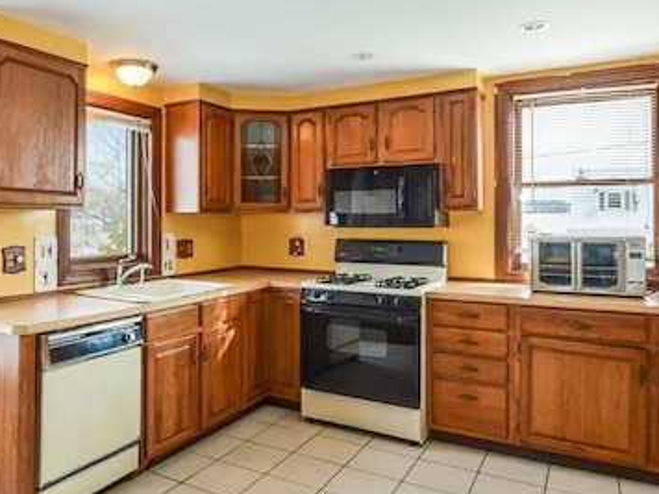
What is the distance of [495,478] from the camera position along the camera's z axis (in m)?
3.12

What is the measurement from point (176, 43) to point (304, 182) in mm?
1547

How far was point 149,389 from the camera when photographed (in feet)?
9.18

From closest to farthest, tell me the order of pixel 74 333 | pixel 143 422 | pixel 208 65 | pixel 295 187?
1. pixel 74 333
2. pixel 143 422
3. pixel 208 65
4. pixel 295 187

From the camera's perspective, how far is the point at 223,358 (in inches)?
134

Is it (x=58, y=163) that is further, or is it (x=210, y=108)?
(x=210, y=108)

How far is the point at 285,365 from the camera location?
153 inches

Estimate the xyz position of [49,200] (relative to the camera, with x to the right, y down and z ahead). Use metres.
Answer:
(-1.38, -0.23, 2.58)

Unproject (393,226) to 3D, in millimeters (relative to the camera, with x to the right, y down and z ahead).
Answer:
(405, -143, 3985)

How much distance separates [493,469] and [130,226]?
2562 mm

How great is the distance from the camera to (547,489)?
3.05 meters

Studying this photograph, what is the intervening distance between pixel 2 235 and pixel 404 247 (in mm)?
2561

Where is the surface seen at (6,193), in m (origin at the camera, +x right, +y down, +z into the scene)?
(-1.46, -0.24, 2.35)

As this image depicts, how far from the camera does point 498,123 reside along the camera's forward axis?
3914 millimetres

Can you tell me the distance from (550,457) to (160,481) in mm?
2081

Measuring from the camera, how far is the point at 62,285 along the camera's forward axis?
299 centimetres

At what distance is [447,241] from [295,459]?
179 centimetres

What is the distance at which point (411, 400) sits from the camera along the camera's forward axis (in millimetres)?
3441

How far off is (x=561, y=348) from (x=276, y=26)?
87.7 inches

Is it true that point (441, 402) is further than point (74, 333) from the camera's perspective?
Yes

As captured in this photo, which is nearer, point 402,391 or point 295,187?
point 402,391

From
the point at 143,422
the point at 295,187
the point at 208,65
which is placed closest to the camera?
the point at 143,422

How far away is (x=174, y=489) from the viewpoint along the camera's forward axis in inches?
107
